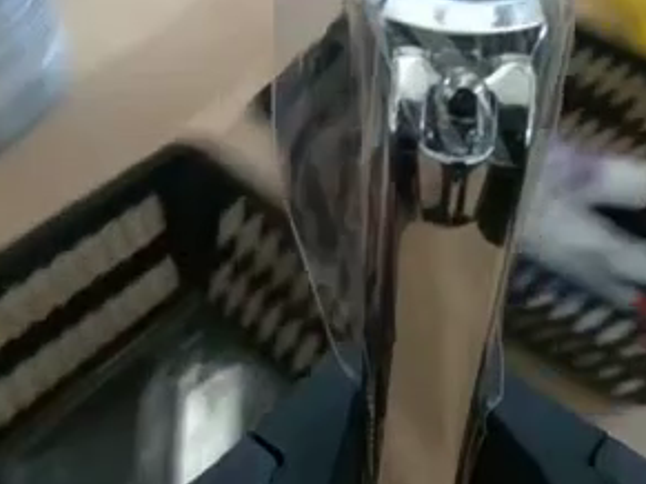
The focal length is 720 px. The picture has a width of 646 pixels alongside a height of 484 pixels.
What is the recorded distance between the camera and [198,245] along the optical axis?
0.676 ft

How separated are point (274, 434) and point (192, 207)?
0.130m

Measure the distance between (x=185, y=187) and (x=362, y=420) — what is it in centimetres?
12.5

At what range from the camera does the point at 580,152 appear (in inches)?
10.07

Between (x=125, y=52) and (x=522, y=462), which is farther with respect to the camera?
(x=125, y=52)

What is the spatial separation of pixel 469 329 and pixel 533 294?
0.140 metres

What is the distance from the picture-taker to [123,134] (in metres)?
0.268

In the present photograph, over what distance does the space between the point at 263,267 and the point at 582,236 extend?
11.1cm

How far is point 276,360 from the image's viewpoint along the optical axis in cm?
20.9

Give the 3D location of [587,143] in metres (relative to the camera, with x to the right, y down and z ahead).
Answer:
(0.100, -0.037, 0.270)

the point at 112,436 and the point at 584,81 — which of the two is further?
the point at 584,81

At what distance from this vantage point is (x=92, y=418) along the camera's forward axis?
0.645 ft

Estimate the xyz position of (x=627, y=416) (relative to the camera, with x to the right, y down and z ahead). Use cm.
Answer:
(9.4, 5.4, 21.9)

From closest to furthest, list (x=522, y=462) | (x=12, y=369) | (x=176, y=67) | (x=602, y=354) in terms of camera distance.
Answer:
1. (x=522, y=462)
2. (x=12, y=369)
3. (x=602, y=354)
4. (x=176, y=67)

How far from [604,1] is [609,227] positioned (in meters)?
0.169

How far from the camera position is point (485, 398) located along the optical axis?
0.076m

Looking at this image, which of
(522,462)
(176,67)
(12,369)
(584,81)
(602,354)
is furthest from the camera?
(176,67)

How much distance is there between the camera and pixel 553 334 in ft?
0.689

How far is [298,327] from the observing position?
19.9cm

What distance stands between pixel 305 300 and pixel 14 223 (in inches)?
4.35

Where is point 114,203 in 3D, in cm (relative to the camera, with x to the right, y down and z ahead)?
(-5.3, -1.0, 18.2)

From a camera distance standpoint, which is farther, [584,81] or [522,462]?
[584,81]

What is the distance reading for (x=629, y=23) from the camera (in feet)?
1.117
